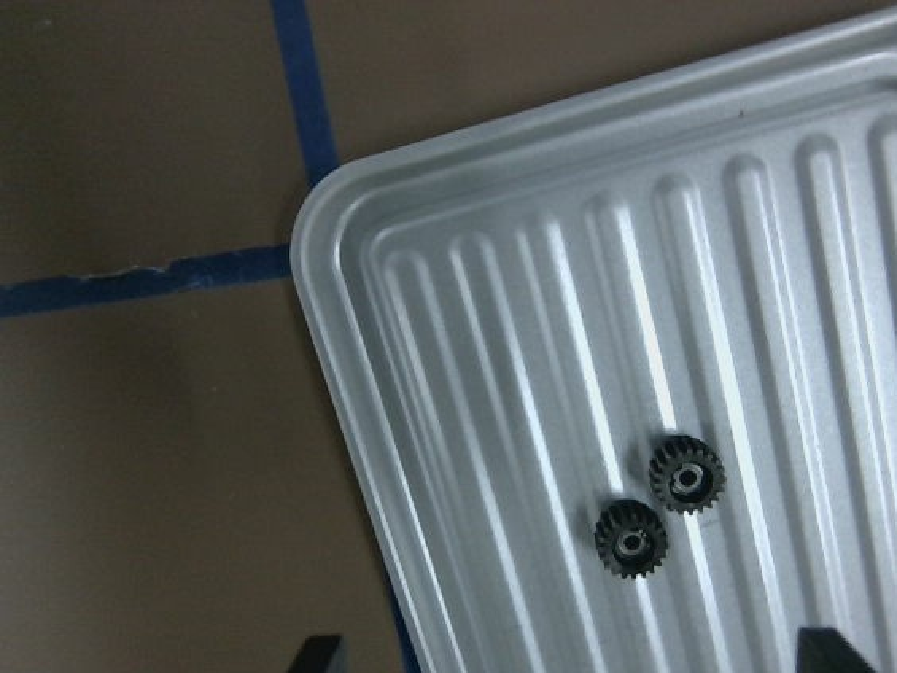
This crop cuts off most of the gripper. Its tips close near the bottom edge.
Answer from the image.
> Report the distance the bearing gear at (630, 536) lies ahead of the fingertips along the gripper's heading. Tell me briefly.
Roughly 2.6 in.
> In the wrist view, how should the gripper be shifted to sit in line with the bearing gear at (630, 536)? Tell me briefly.
Roughly 1.0 in to the right and 0.1 in up.
